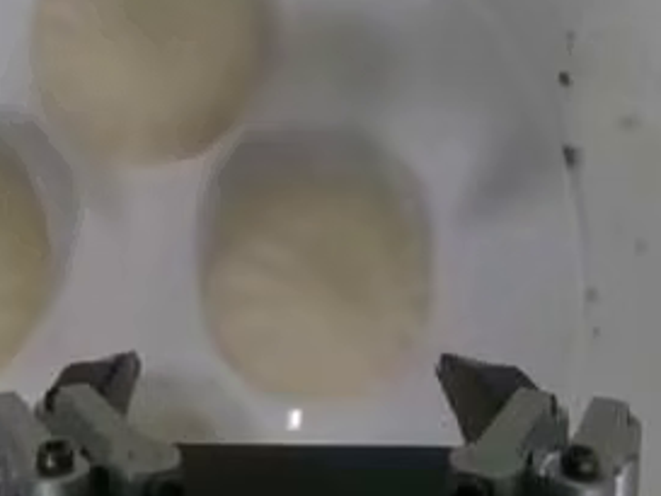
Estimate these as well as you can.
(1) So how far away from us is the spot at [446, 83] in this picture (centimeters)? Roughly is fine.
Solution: The depth is 29 cm.
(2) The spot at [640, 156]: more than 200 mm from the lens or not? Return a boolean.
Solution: True
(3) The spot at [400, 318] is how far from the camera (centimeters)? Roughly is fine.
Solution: Somewhere near 29 cm.
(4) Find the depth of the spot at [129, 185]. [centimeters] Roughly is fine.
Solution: Estimated at 27 cm.
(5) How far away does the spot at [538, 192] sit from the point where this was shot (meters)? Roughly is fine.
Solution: The spot at [538, 192] sits about 0.29 m away.
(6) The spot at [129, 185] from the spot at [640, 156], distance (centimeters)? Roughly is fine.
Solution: approx 19 cm
